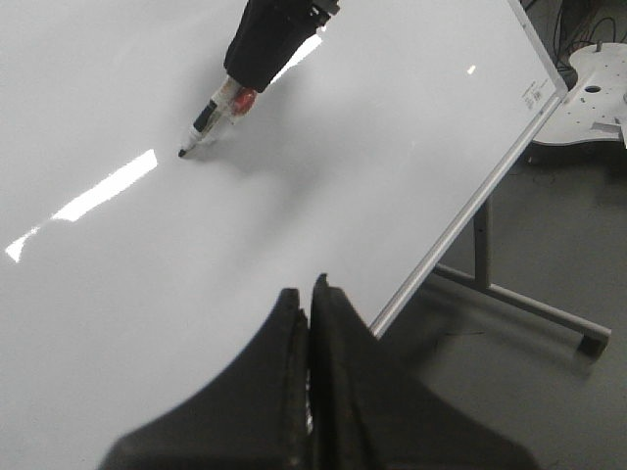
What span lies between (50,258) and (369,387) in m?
0.346

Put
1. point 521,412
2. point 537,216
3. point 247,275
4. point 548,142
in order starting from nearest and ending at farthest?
point 247,275 → point 521,412 → point 537,216 → point 548,142

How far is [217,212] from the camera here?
1.402ft

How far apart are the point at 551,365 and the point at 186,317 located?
104.5cm

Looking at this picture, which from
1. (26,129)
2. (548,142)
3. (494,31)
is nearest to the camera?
(26,129)

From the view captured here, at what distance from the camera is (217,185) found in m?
0.430

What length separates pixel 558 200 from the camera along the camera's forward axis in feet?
5.056

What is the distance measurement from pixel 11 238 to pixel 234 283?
0.172m

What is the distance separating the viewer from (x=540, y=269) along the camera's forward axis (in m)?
1.361

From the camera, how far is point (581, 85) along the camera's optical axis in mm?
1872

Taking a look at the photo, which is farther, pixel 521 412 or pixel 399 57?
pixel 521 412

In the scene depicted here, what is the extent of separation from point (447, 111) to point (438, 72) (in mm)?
49

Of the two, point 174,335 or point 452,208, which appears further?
point 452,208

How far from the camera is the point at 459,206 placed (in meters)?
0.590

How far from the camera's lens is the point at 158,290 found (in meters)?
0.391

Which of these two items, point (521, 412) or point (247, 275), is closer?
point (247, 275)

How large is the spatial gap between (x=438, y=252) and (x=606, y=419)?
2.594ft

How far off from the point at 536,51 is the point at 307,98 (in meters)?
0.431

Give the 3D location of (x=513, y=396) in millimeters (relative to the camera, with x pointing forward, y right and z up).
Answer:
(1119, 461, -422)

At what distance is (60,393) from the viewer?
34.6 cm

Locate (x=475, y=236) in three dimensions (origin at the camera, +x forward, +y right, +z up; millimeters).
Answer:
(1092, 365, -52)

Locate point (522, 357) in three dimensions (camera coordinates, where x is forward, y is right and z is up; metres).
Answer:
(1.184, 0.509, -0.354)

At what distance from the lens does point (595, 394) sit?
1.083m
